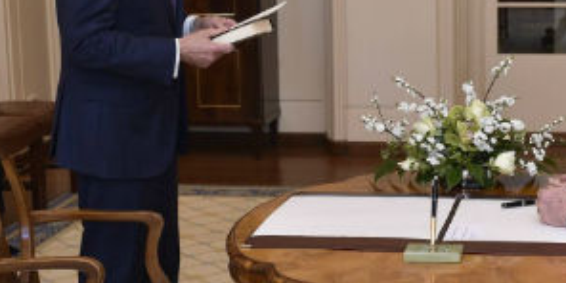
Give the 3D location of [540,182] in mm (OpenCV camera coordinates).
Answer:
(790, 127, 3645)

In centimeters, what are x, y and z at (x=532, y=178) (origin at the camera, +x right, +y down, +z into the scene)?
(77, 12, 365)

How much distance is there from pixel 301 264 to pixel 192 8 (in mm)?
5390

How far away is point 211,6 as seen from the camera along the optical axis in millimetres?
7965

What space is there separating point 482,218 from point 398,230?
0.25 m

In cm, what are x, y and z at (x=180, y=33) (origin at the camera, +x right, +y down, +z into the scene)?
(-32, -33, 372)

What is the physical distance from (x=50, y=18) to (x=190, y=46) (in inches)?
216

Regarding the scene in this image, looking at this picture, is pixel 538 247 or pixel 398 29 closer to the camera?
pixel 538 247

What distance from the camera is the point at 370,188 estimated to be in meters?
3.65

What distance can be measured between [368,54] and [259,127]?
34.9 inches

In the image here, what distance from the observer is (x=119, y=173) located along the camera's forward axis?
138 inches

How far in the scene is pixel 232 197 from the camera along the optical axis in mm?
7002

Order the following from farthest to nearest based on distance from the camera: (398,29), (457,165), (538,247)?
(398,29)
(457,165)
(538,247)

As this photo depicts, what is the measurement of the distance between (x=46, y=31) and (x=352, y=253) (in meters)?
6.13

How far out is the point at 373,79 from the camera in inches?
319

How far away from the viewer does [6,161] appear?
3529 millimetres

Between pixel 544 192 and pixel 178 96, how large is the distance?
3.92 ft

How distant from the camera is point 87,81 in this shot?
3481 mm

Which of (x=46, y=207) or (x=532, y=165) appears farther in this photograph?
(x=46, y=207)

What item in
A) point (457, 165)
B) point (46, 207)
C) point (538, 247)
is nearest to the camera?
point (538, 247)

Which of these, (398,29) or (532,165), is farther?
(398,29)

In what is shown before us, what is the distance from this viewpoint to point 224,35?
344cm

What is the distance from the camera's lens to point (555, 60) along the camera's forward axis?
27.0 ft
